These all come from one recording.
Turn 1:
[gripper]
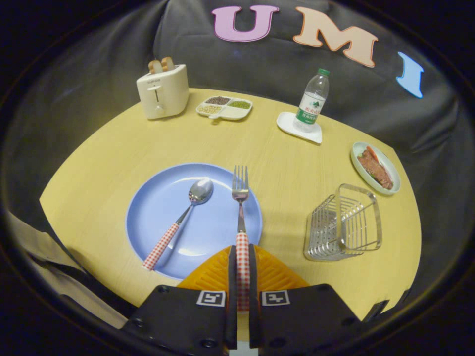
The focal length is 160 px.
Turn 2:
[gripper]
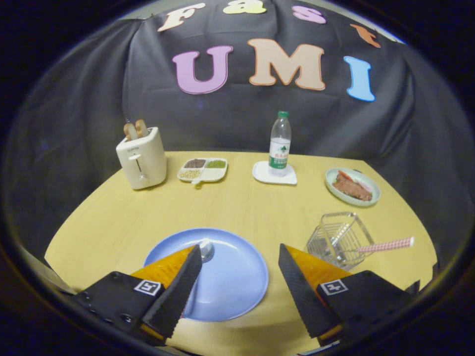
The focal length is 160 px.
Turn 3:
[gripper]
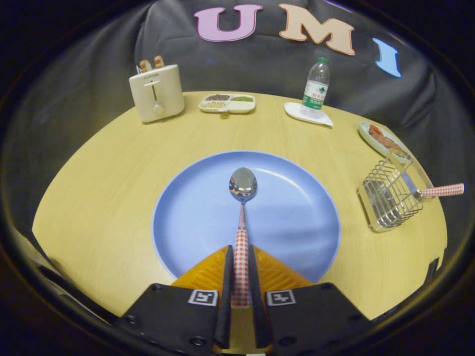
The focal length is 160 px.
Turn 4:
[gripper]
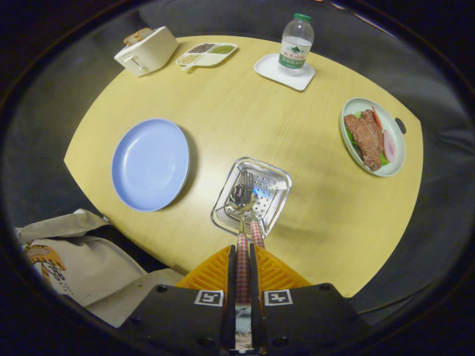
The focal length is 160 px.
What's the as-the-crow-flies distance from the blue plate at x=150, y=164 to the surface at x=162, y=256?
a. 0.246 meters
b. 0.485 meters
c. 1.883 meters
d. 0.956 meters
a. 0.246 meters
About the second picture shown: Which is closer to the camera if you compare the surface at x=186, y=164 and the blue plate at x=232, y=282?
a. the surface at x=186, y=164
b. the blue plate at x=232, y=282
b. the blue plate at x=232, y=282
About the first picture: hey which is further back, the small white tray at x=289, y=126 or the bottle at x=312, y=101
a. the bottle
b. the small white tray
b. the small white tray
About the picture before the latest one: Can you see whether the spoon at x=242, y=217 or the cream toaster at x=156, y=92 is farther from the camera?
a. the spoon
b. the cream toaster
b. the cream toaster
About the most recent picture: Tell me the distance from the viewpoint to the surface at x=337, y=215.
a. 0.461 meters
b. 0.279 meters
b. 0.279 meters
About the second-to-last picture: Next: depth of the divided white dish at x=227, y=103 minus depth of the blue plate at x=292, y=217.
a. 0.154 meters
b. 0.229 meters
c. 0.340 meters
b. 0.229 meters
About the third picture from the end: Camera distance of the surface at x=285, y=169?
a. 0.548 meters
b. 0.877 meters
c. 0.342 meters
a. 0.548 meters
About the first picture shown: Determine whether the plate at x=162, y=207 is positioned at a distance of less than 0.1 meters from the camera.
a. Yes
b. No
b. No
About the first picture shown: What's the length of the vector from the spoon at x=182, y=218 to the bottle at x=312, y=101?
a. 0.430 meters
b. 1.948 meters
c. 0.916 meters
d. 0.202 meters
a. 0.430 meters
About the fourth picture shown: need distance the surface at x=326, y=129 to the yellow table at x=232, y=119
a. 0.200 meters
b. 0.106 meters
a. 0.200 meters
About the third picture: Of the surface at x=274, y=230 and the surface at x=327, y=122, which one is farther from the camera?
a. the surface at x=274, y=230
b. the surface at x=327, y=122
b. the surface at x=327, y=122
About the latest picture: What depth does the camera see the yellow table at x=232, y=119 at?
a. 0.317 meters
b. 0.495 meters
a. 0.317 meters
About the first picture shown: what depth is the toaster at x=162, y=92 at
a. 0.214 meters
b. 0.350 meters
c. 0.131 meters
b. 0.350 meters
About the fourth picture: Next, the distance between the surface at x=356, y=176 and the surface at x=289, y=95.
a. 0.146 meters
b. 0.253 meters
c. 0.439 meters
b. 0.253 meters
